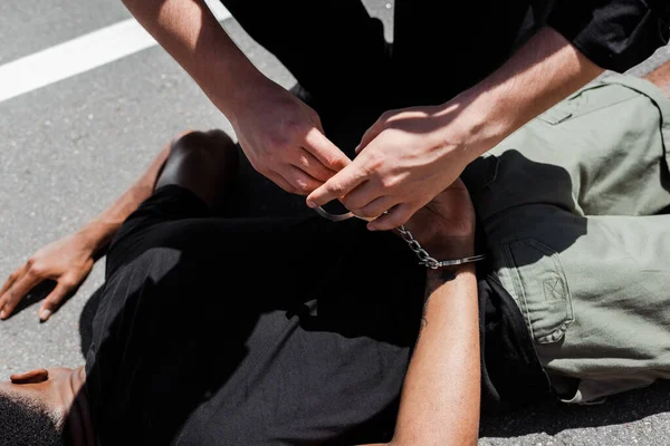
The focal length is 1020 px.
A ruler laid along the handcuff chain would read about 60 millimeters.
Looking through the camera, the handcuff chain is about 1074 millimeters away.
